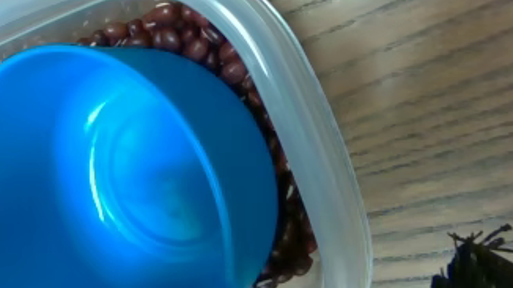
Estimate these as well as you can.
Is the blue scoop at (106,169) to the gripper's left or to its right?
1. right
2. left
2
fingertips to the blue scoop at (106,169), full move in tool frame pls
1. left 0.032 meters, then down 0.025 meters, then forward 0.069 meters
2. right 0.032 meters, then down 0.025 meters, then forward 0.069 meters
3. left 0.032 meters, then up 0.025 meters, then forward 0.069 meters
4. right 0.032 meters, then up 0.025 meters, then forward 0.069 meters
1
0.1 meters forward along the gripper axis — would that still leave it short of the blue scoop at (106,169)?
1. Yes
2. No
2
